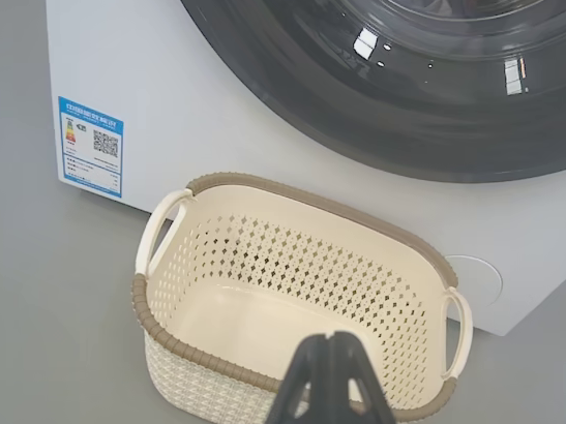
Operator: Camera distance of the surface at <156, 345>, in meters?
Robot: 0.371
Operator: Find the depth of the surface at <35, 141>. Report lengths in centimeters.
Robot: 65.9
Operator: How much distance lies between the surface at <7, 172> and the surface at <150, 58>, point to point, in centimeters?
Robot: 25.9
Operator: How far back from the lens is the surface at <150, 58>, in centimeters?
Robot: 46.9
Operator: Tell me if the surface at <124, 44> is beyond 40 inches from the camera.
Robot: no
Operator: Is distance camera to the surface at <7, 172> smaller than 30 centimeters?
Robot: no
